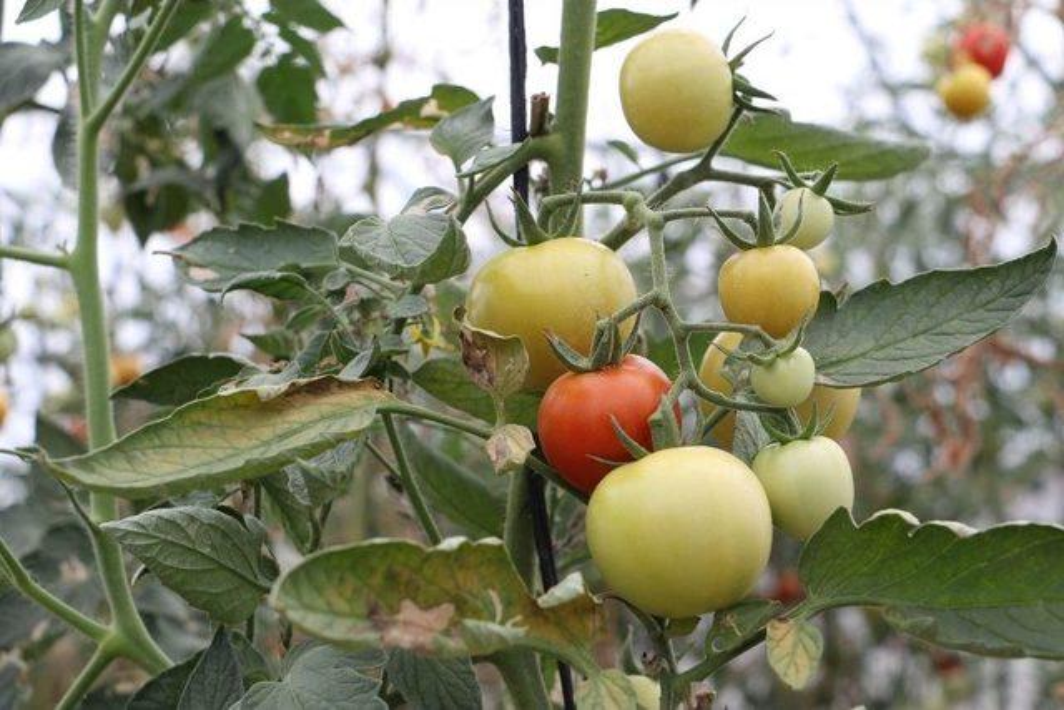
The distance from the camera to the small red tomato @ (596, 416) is 66.1 cm.
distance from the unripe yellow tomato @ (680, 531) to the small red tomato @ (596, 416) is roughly 5.7 cm
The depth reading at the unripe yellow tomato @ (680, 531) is 62.7 cm.
